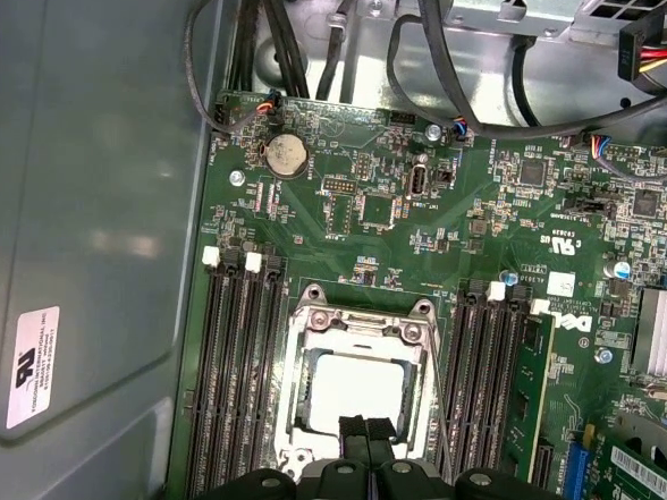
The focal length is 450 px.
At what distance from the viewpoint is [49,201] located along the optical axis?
0.388ft

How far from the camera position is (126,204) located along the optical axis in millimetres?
159

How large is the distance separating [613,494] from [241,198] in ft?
0.71

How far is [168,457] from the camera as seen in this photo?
0.23 metres

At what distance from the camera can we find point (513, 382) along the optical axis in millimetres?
218

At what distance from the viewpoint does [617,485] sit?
186 mm

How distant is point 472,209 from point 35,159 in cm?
18.2

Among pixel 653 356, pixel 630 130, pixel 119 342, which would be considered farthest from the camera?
pixel 630 130

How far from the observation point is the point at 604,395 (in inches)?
8.69

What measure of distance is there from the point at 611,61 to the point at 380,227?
15.3 centimetres

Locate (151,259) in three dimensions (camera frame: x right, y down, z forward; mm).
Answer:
(-75, 4, 186)

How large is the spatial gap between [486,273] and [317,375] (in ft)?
0.32

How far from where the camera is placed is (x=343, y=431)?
0.15 m

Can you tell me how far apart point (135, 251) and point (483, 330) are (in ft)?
0.53

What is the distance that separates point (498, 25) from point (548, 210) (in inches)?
4.12

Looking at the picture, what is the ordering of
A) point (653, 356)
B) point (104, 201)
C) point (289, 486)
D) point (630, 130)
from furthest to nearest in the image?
point (630, 130) → point (653, 356) → point (104, 201) → point (289, 486)

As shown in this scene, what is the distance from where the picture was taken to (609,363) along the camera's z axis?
0.22 m

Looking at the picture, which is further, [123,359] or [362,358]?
[362,358]

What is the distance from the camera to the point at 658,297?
210 millimetres

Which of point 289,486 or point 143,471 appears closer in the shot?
point 289,486

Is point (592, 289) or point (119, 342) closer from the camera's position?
point (119, 342)

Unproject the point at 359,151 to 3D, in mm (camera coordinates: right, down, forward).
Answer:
(13, -49, 226)

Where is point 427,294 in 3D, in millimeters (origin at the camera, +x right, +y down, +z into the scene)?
(47, 22, 225)
